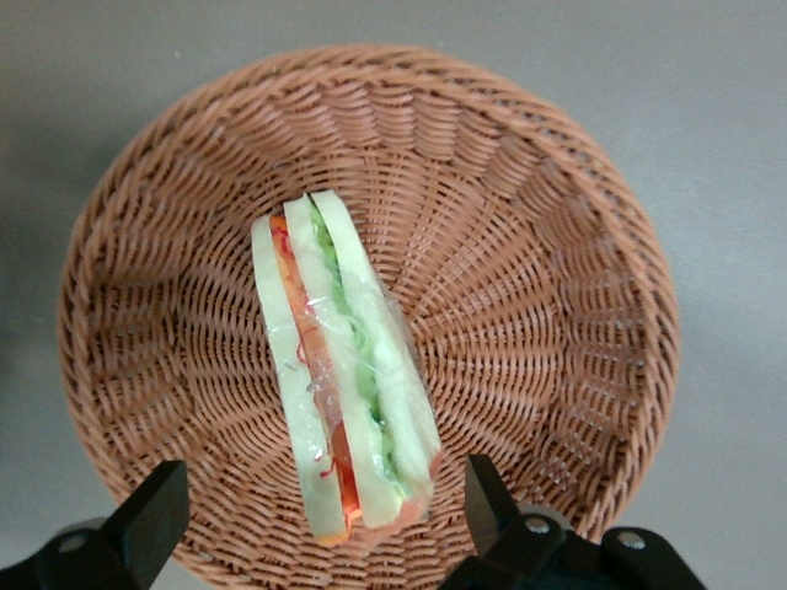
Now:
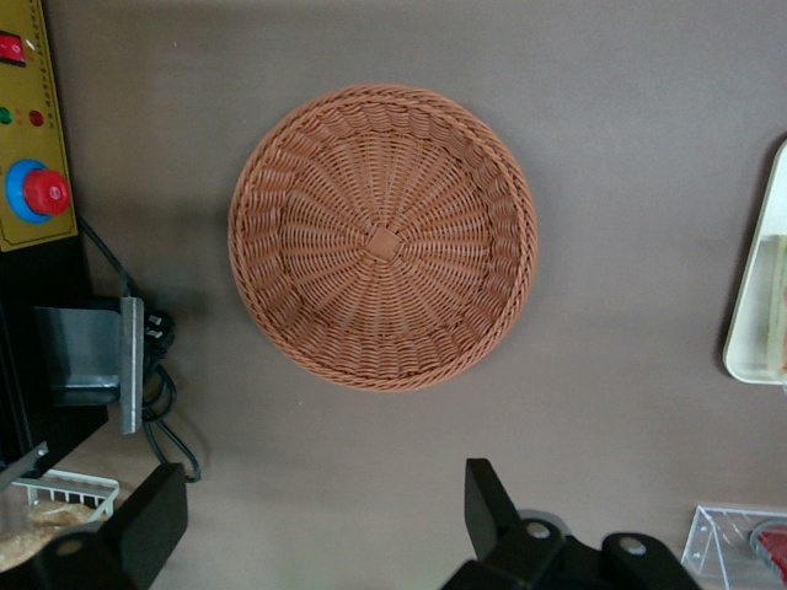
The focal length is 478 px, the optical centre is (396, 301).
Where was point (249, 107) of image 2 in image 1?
[190, 30]
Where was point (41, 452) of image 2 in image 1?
out of view
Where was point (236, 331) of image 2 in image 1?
[56, 418]
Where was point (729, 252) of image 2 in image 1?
out of view
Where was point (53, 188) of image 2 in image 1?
out of view
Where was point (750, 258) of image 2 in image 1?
out of view
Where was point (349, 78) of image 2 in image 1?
[397, 41]
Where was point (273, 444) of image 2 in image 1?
out of view
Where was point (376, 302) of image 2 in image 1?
hidden
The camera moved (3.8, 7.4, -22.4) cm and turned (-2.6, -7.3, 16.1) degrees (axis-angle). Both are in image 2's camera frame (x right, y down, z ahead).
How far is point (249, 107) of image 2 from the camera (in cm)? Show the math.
In image 1: (190, 30)
Lens distortion: small
With the camera's turn undone = (190, 30) rotated by (2.6, 7.3, -16.1) degrees = (188, 75)
Parallax in x = 188 - 249 = -61 px
Pixels from centre = 188 - 396 = -208 px
Depth = (focal length * move right - pixels from centre * move ahead) / parallax = (478 * 3.8 - (-208) * (-22.4)) / (-61) = (1816.4 - 4659.2) / (-61) = -2842.8 / (-61) = 46.6 cm
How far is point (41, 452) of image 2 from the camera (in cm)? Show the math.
In image 1: out of view, so can't triangulate
Depth: about 46.7 cm
